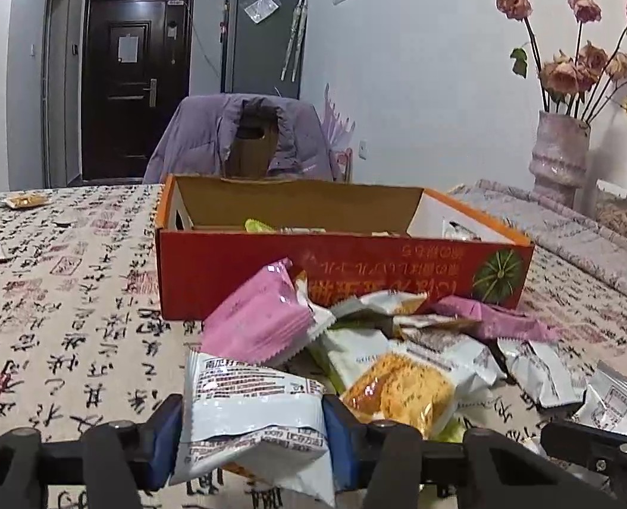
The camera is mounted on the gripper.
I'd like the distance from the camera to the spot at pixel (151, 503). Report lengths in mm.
It's roughly 157 millimetres from the lens.
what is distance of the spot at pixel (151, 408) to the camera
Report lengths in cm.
Its depth is about 21.9 centimetres.
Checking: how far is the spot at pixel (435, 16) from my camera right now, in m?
1.470 metres or so.
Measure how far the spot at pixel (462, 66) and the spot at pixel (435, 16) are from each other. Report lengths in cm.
Around 27.9 centimetres.
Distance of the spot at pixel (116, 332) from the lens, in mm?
The depth is 288 millimetres.
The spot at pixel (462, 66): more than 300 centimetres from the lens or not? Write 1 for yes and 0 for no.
0
